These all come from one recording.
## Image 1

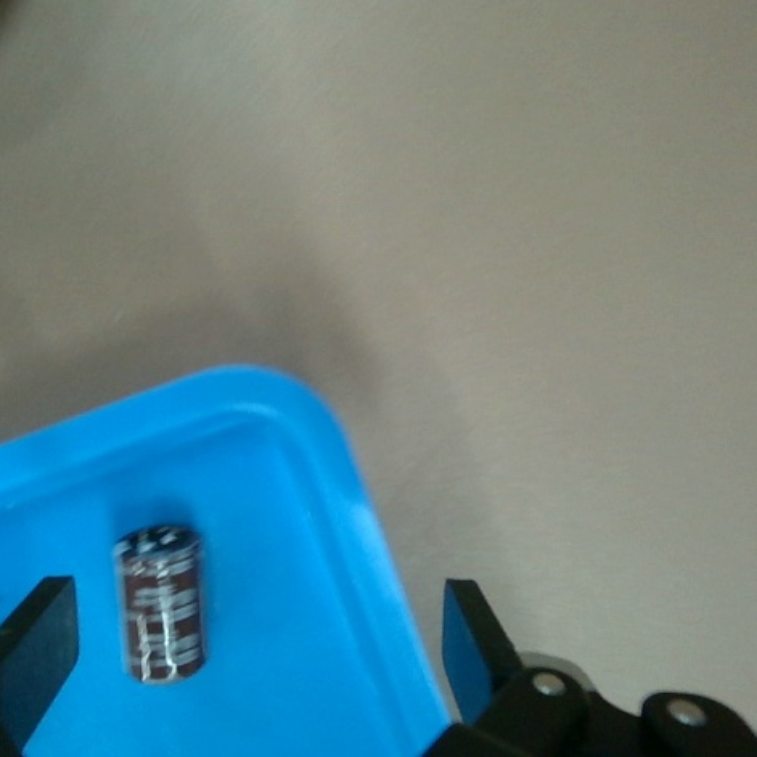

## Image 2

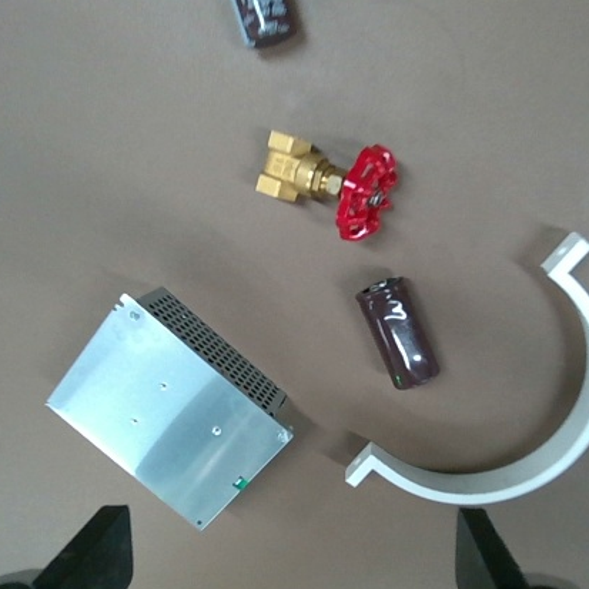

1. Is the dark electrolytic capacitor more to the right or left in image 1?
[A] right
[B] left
[B]
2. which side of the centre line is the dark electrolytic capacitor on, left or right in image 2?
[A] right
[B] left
[A]
